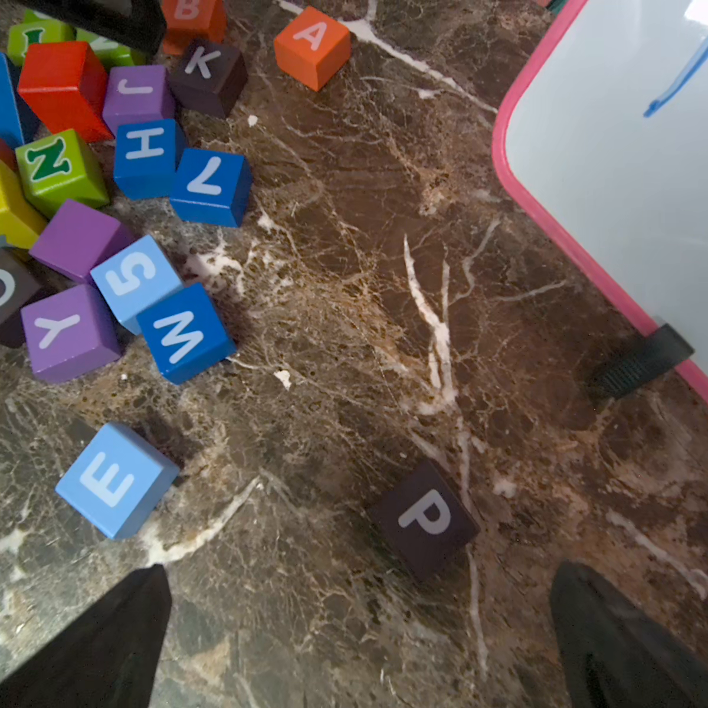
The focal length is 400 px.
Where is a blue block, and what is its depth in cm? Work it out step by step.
Location: (120, 475)
Edges: (81, 452), (152, 509)
Size in the image = sqrt((152 - 81)**2 + (509 - 452)**2) = 91 px
Actual size ~ 3.3 cm
Distance from the camera = focal length * actual size / size in the image = 400 * 3.3 / 91 = 14.5 cm
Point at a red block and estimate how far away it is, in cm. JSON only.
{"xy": [61, 87], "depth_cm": 18.4}
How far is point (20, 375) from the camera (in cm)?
17.5
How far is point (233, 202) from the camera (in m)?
0.18
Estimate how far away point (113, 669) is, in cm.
7.7
